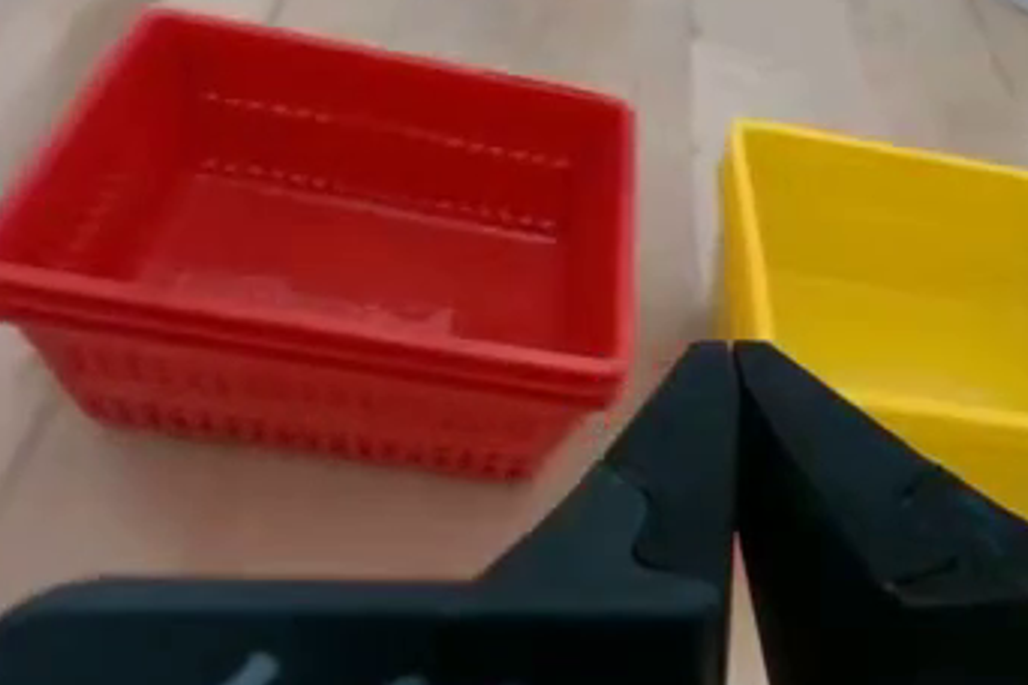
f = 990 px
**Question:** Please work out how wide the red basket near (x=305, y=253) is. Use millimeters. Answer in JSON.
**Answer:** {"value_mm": 149}

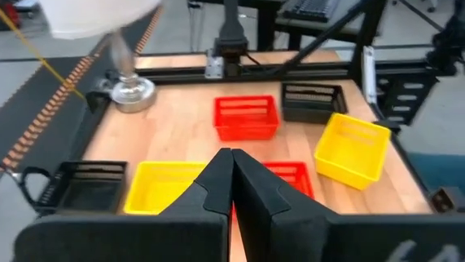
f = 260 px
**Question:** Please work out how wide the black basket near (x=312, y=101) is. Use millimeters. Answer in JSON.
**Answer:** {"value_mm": 158}

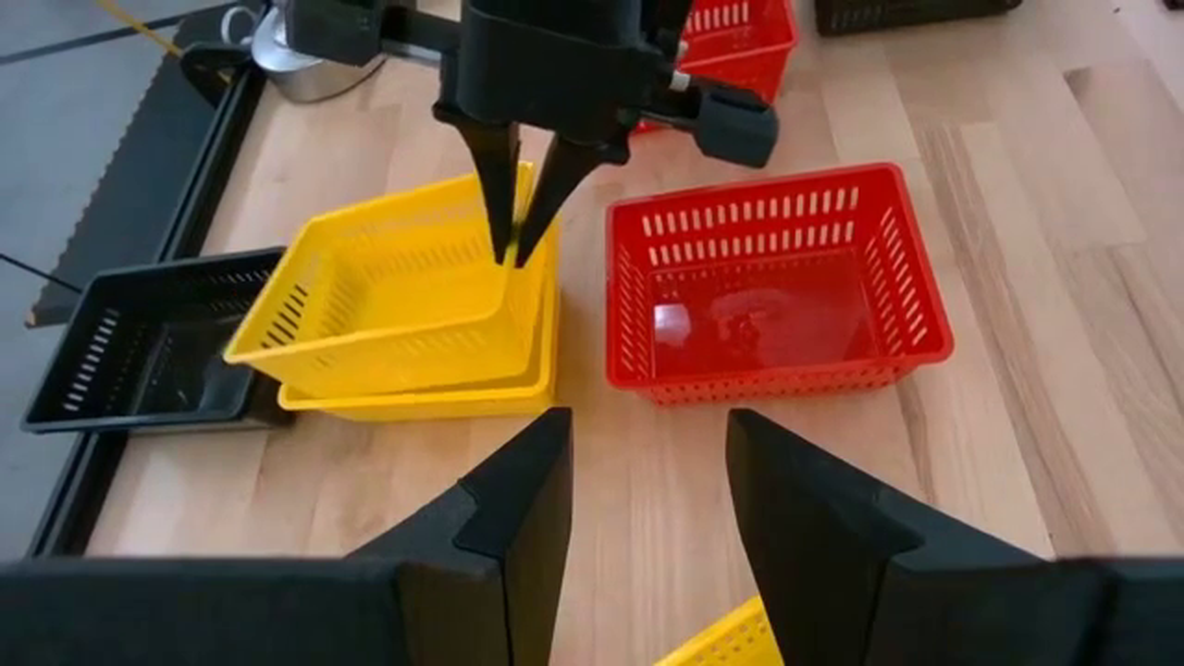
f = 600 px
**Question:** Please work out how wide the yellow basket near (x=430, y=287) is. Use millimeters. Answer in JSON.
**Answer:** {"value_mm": 157}

